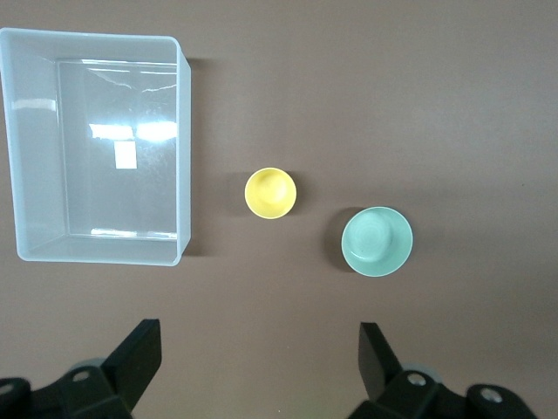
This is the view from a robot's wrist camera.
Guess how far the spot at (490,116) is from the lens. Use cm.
57.4 cm
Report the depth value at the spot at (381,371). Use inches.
4.5 in
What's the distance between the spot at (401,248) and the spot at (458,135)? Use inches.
8.5 in
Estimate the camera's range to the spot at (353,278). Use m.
0.616 m
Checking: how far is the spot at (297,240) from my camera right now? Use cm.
60.3 cm
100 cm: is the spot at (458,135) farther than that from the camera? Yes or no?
no
